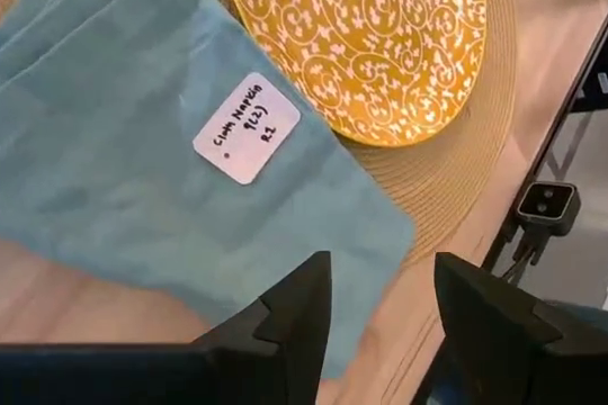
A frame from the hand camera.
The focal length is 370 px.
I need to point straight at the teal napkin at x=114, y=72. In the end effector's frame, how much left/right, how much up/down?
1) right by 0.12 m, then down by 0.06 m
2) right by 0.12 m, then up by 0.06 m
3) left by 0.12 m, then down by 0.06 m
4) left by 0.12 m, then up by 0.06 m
4
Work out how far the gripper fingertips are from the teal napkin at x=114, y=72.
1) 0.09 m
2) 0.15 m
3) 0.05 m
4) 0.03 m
2
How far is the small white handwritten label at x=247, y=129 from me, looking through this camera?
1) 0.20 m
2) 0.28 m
1
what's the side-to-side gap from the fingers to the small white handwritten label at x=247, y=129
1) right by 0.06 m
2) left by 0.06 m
2
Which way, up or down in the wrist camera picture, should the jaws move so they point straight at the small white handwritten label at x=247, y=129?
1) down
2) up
2
